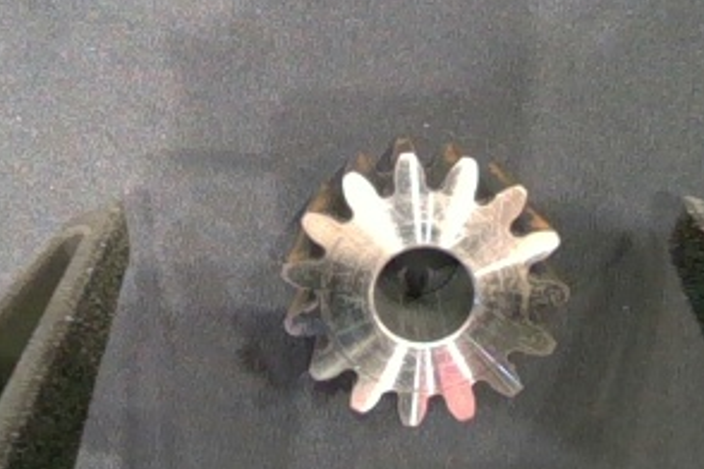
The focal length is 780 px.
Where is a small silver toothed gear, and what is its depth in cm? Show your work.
Position in the image: (427, 285)
Edge pixels: (315, 199), (509, 355)
Span in pixels = √((509 - 315)² + (355 - 199)²) = 249 px
Physical span ≈ 4.2 cm
Distance = focal length × physical span / span in pixels = 780 × 4.2 / 249 = 13.2 cm
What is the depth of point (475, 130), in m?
0.132
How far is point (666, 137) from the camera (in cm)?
13.0
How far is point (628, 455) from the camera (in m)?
0.146
